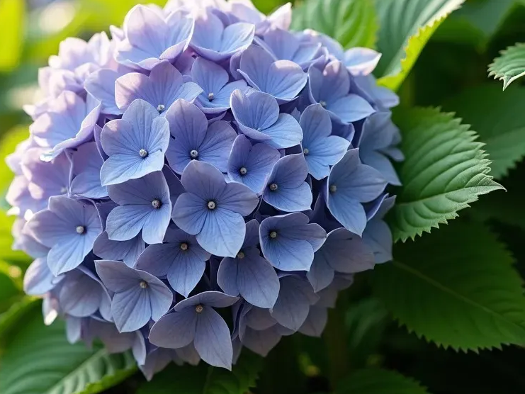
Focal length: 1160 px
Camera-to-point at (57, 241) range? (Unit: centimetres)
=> Close to 46.2 cm.
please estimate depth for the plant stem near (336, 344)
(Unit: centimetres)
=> Depth: 53.0 cm.
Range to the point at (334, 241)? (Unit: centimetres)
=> I'd say 45.9 cm.
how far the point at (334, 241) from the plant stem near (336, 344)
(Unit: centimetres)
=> approx 8.7 cm
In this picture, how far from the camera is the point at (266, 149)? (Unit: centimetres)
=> I'd estimate 44.5 cm.
